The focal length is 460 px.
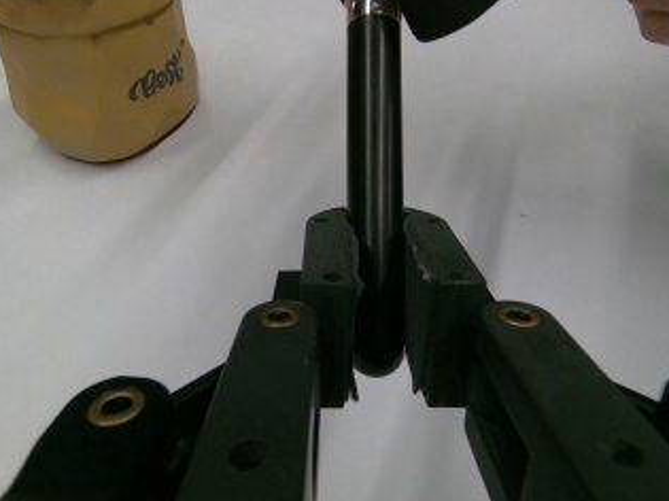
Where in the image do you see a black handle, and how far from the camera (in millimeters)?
(374, 122), 95 millimeters

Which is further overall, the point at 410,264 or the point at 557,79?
the point at 557,79

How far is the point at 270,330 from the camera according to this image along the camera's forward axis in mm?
71

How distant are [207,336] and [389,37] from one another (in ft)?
0.38

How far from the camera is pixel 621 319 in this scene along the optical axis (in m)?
0.17

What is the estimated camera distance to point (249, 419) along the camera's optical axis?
5.4cm

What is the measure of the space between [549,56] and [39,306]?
31.8 cm

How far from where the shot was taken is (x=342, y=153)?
0.747 feet

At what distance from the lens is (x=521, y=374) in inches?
2.42

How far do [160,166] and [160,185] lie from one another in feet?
0.04

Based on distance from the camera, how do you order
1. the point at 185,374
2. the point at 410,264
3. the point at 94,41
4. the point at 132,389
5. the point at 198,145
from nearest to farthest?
the point at 132,389 < the point at 410,264 < the point at 185,374 < the point at 94,41 < the point at 198,145

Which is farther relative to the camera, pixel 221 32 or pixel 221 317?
pixel 221 32

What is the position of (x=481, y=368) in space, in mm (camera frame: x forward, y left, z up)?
(76, -24, -20)

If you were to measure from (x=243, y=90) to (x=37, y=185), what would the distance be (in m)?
0.12

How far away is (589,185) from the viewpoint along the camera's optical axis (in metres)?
0.22

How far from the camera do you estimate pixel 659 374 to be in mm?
159

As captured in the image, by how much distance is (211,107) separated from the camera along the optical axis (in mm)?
247

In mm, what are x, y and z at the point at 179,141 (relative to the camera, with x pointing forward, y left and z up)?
(229, 77, 54)
